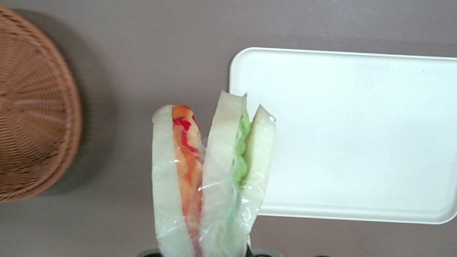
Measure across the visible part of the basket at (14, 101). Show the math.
True span ≈ 26.2 cm
Edge pixels: (22, 17), (22, 198)
Span in pixels = 198 − 17 = 181 px
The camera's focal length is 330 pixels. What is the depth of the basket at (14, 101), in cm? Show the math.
Distance from the camera = focal length × true span ÷ span in pixels = 330 × 26.2 ÷ 181 = 47.8 cm
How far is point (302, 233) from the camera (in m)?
0.558
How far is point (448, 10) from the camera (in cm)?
46.4
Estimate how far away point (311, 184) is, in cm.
53.1
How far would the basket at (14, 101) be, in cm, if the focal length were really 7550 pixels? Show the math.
Distance from the camera = focal length × true span ÷ span in pixels = 7550 × 26.2 ÷ 181 = 1092.9 cm
